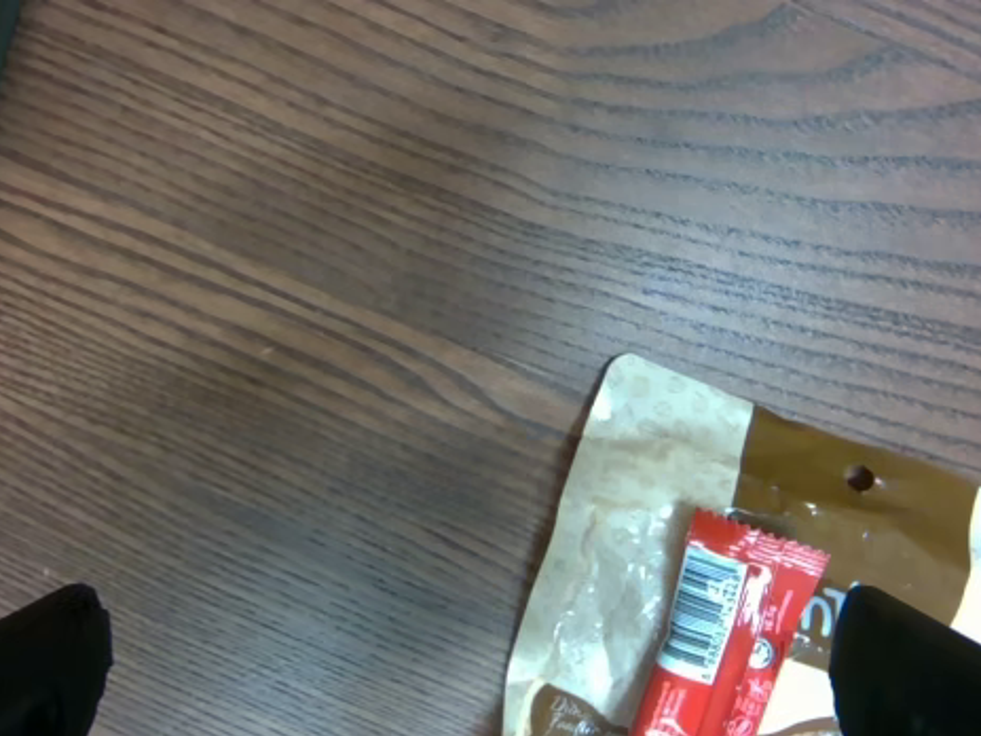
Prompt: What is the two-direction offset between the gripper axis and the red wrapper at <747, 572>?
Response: 7.2 centimetres right and 4.6 centimetres down

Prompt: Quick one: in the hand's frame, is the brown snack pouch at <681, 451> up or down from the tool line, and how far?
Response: 3.0 centimetres down

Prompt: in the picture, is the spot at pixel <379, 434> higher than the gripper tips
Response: yes

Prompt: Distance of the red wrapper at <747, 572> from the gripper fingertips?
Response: 10.6 centimetres

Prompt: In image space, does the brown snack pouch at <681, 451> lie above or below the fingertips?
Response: above

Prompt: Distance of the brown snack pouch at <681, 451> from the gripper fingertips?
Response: 11.7 centimetres

